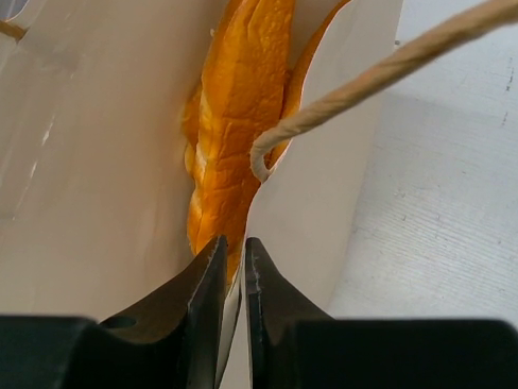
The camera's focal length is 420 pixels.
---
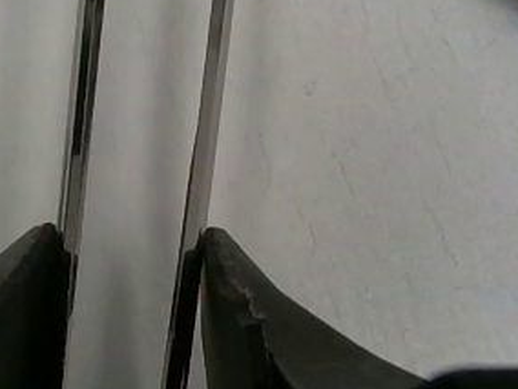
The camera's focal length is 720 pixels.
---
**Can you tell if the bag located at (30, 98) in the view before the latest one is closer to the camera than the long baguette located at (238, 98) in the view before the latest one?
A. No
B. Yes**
B. Yes

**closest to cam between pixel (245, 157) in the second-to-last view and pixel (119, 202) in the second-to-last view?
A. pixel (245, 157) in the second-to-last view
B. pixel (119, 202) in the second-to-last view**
B. pixel (119, 202) in the second-to-last view

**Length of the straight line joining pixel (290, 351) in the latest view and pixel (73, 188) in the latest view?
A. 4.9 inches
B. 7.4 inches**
A. 4.9 inches

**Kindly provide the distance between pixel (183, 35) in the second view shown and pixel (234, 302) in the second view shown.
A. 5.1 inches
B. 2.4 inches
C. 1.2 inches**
A. 5.1 inches

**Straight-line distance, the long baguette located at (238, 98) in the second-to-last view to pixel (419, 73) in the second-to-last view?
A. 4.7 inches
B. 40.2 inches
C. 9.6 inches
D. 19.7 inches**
C. 9.6 inches

